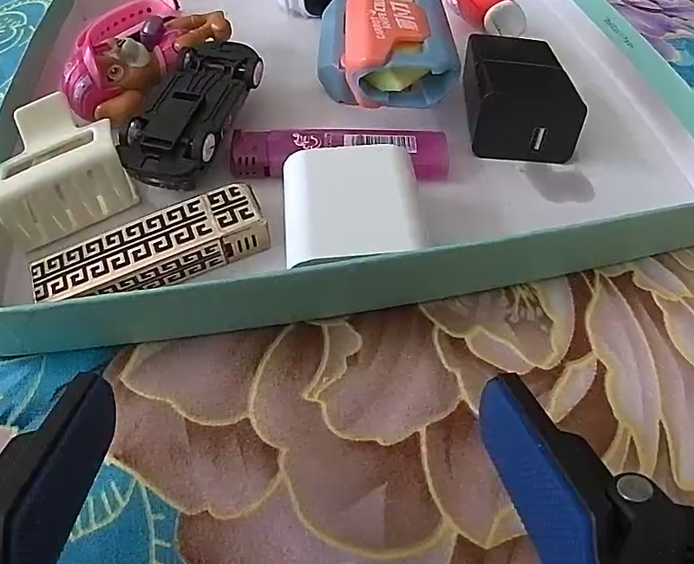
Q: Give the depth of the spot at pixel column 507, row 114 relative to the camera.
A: Depth: 7.3 inches.
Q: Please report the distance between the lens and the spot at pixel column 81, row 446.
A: Maybe 3.5 inches.
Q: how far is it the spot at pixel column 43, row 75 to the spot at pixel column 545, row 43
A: About 9.4 inches, straight-line.
